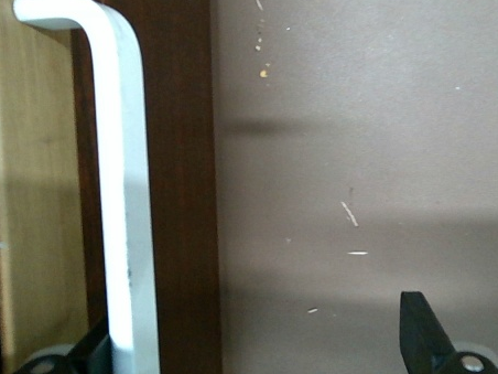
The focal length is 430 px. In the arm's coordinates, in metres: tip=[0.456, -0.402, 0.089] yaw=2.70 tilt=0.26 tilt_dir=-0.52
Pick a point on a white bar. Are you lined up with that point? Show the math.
White bar: at (128, 203)
Spot straight below the gripper: (327, 231)
Error right in the picture ~ -0.026 m
Error up in the picture ~ 0.048 m
Picture right, in the arm's axes = (cos(yaw), sin(yaw)) = (cos(2.70), sin(2.70)) = (-0.904, 0.427)
Picture up, in the arm's axes = (-sin(yaw), cos(yaw)) = (-0.427, -0.904)
Move = error right * picture right + error up * picture up = -0.026 * (-0.904, 0.427) + 0.048 * (-0.427, -0.904) = (0.003, -0.054) m
Goal = tip + move = (0.456, -0.402) + (0.003, -0.054) = (0.459, -0.456) m
Distance to move = sqrt(0.003**2 + (-0.054)**2) = 0.054 m
Lined up (within 0.02 m)? 0.054 >= 0.02, so no
